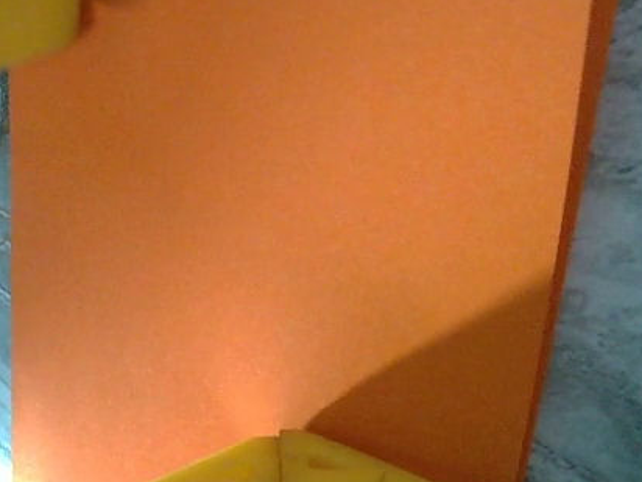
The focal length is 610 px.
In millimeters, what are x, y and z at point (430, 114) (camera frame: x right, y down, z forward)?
(13, -15, 71)

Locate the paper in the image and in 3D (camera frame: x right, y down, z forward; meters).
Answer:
(289,156), at (-0.004, -0.011, 0.081)

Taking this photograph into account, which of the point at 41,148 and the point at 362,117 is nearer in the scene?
the point at 362,117

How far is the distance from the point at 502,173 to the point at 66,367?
8.6 cm

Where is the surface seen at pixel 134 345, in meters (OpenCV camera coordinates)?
(-0.032, 0.018, 0.102)

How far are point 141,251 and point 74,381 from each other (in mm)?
33

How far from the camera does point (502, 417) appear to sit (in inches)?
2.95

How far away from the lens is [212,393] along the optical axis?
0.312 feet

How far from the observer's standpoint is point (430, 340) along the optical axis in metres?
0.08

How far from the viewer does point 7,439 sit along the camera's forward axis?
5.17 inches

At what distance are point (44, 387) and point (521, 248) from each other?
94 millimetres

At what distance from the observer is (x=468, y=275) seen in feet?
0.24

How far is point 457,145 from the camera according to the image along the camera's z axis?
0.232ft

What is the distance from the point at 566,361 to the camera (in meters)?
0.07

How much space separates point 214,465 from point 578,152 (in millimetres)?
58

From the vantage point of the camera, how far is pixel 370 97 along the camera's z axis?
0.244 feet

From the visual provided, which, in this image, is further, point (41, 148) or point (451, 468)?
point (41, 148)

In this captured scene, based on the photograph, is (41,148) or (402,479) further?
(41,148)
